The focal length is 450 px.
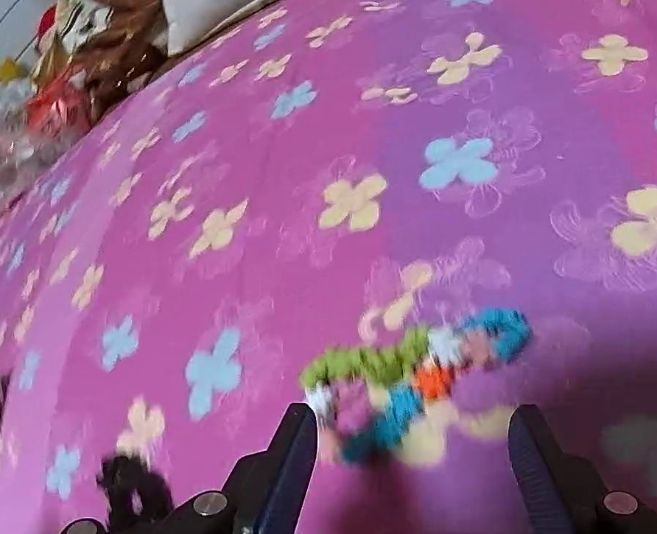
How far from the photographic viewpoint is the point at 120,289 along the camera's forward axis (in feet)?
0.957

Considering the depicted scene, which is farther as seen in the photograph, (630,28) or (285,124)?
(285,124)

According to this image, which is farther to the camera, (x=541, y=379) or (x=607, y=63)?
(x=607, y=63)

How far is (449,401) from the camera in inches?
5.48

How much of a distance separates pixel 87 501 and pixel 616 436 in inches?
10.01

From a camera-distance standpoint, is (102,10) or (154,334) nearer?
(154,334)

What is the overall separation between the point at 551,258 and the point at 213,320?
15.7 centimetres

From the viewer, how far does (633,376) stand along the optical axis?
11.1 centimetres

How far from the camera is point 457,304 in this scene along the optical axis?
0.157 m

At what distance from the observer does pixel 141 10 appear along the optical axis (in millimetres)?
720

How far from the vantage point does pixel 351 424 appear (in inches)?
5.99

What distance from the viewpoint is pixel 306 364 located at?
177 mm

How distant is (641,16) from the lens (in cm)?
19.3

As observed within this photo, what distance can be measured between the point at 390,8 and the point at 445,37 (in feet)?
0.329

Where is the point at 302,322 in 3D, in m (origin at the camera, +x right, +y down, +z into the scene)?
(-0.011, 0.023, 0.190)

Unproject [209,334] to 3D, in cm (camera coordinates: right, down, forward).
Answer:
(-5.9, 3.2, 21.7)

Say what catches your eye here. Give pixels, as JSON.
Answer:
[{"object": "multicoloured beaded band", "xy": [415, 386]}]

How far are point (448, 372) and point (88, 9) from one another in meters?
1.012
